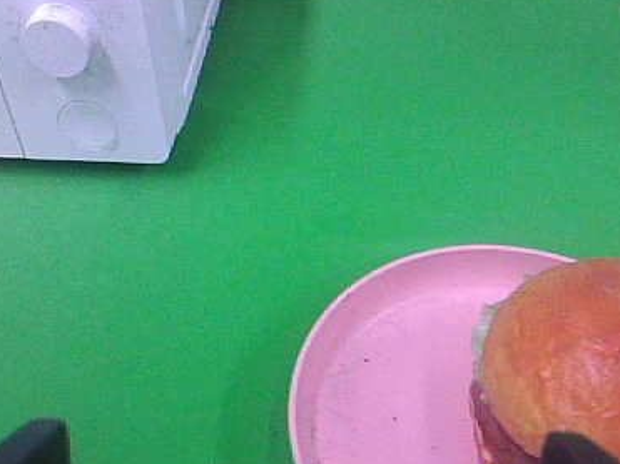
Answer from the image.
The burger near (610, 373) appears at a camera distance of 28.7 cm.
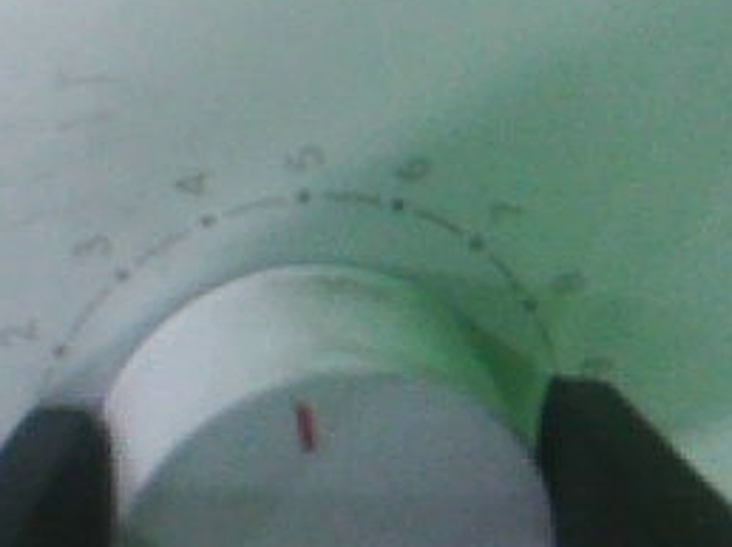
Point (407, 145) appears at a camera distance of 11.7 cm.
